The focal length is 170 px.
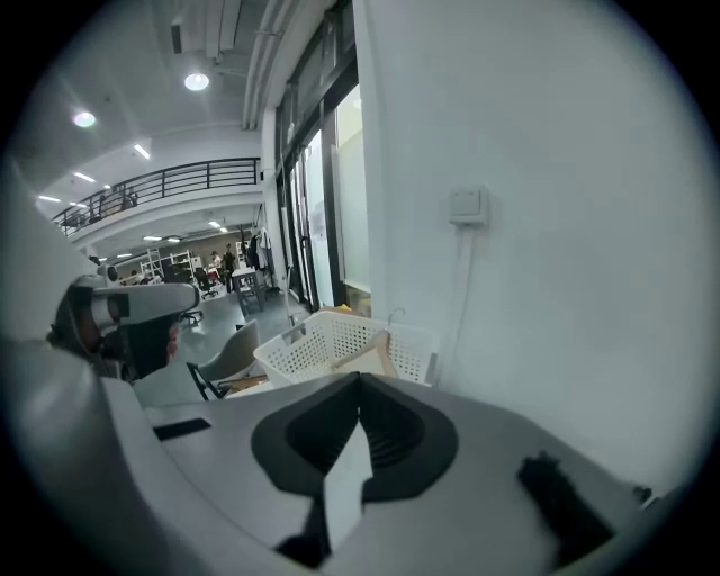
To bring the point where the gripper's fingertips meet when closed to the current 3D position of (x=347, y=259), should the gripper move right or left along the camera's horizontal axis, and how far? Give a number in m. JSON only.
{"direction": "left", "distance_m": 0.139}

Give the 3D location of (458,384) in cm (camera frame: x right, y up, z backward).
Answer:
(29.8, -29.0, -44.7)

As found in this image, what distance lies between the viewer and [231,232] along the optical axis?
4.14m

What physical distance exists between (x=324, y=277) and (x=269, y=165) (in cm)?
322.3

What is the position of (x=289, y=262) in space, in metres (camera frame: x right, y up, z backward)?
(-1.620, 0.628, -3.580)

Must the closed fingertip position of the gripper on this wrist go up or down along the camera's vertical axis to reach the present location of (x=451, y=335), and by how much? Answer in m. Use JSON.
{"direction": "down", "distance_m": 0.075}

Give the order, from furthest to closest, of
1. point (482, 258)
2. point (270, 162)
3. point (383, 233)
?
1. point (270, 162)
2. point (383, 233)
3. point (482, 258)

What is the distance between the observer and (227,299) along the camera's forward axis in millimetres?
3663

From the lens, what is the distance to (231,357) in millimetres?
752

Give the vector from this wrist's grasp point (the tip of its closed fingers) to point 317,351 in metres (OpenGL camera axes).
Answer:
(-0.136, -0.142, -0.412)

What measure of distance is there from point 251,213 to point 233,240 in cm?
96.3

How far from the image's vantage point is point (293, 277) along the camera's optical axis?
3.55 meters

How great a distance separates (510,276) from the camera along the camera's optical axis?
289 millimetres

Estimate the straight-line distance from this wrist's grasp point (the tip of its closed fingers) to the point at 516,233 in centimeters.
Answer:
38.9

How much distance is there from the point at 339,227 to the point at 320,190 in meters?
0.55

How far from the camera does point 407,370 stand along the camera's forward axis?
1.463 ft

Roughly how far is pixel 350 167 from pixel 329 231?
0.59m

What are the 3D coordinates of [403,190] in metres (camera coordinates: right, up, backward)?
(0.124, 0.304, -0.464)

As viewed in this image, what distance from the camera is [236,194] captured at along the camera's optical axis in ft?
11.53

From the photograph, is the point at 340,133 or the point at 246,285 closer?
the point at 340,133

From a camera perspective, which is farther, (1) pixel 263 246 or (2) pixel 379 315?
(1) pixel 263 246

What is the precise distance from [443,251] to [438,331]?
0.23 m

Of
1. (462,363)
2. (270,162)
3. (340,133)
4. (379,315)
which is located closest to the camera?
(462,363)

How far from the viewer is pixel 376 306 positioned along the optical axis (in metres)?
0.69

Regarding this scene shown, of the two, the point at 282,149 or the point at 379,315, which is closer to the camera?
the point at 379,315

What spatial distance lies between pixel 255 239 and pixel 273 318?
2011 mm

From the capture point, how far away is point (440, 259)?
0.43 m
